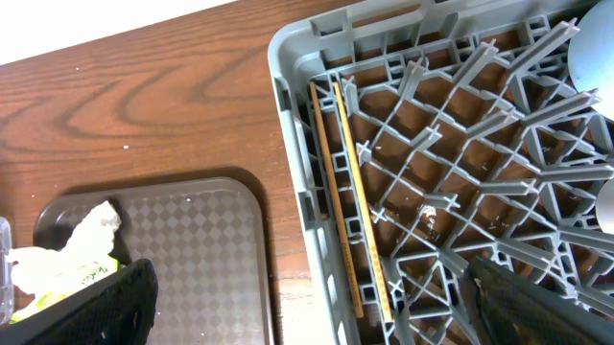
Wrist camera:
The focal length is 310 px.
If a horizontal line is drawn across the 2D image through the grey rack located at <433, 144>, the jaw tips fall below it.
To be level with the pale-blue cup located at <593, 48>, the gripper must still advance 18.2 cm.
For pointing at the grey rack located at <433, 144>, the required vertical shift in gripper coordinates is down.
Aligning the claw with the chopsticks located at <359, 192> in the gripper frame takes 5.2 cm to the right and 7.4 cm down.
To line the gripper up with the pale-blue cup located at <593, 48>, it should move 21.9 cm to the right and 5.9 cm up.
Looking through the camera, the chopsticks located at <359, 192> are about 30.4 cm away.
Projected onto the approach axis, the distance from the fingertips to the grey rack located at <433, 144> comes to 22.5 cm.
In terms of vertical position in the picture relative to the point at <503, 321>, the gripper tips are further up.
